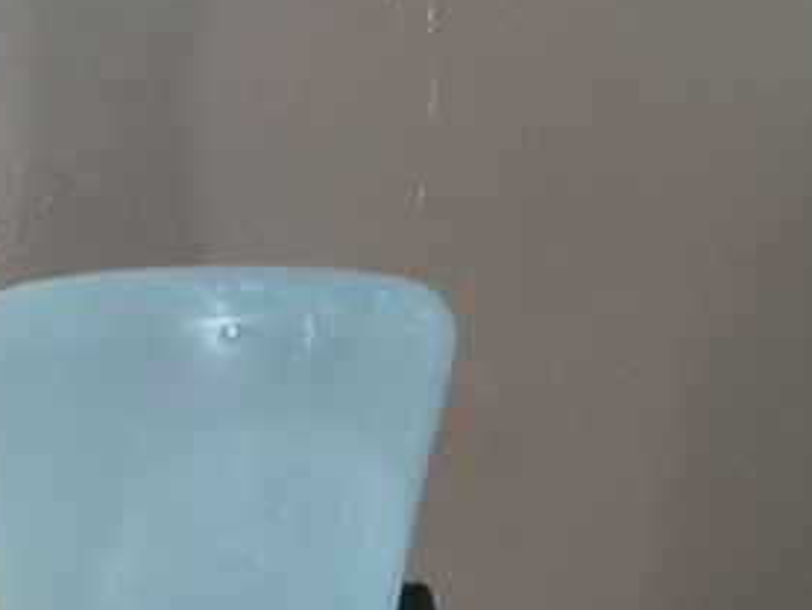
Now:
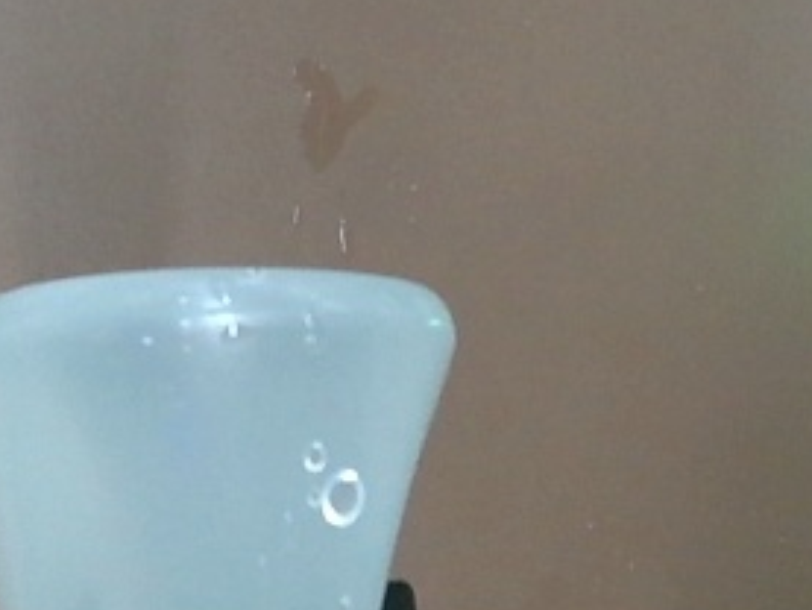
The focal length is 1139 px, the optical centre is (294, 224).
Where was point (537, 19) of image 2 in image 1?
out of view
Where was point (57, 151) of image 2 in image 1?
out of view
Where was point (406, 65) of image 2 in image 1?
out of view
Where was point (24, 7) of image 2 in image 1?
out of view
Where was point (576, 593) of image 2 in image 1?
[615, 371]
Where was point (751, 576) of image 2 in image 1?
[780, 367]
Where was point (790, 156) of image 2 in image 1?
out of view
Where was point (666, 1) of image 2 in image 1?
out of view
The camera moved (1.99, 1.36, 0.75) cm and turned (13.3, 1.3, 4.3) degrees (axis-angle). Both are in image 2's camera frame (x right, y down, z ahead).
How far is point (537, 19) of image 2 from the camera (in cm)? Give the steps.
In image 1: out of view, so can't triangulate
Depth by eye ≈ 44.8 cm
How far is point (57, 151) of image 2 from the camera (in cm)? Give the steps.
In image 1: out of view, so can't triangulate
Depth by eye ≈ 35.5 cm
